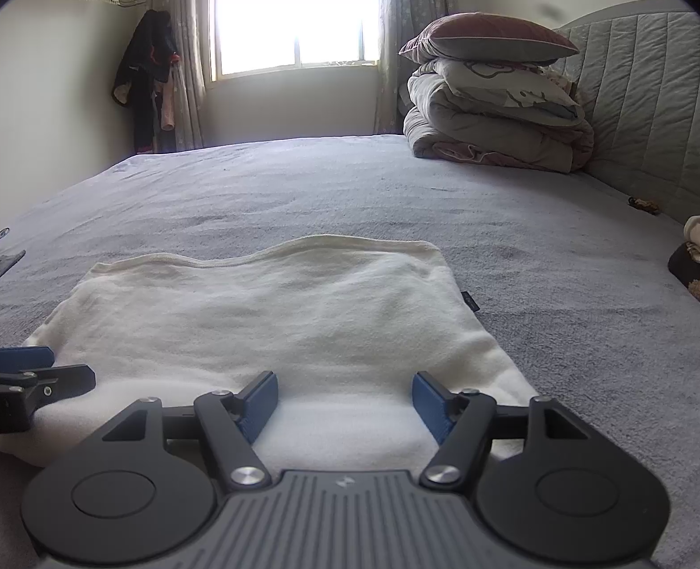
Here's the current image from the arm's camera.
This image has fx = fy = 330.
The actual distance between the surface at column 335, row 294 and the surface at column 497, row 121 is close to 79.0 cm.
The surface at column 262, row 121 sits 232.6 cm from the camera.
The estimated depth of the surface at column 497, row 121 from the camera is 74.3 cm.
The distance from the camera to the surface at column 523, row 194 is 53.0 cm.
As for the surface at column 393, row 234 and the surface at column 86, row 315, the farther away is the surface at column 393, row 234.
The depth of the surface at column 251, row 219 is 41.9 cm.
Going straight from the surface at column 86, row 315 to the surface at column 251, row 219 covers 25.1 cm.
